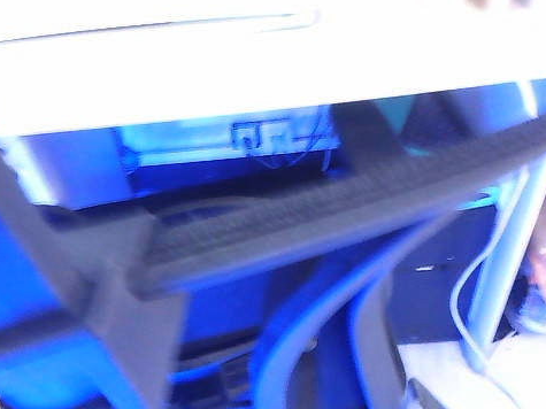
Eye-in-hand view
Q: What's the depth of the spot at 245,352 in this frame (mm)? Answer in JSON.
A: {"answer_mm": 503}
Q: I'd like the distance from the camera to the spot at 308,330. Measure in mm. Answer in JSON.
A: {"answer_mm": 376}
Q: Need the closer of the spot at 376,375 and the spot at 408,276 to the camera. Answer in JSON.
A: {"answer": "spot at 376,375"}
Q: What depth does the camera see the spot at 444,229 at (mm)? Answer in JSON.
A: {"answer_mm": 905}
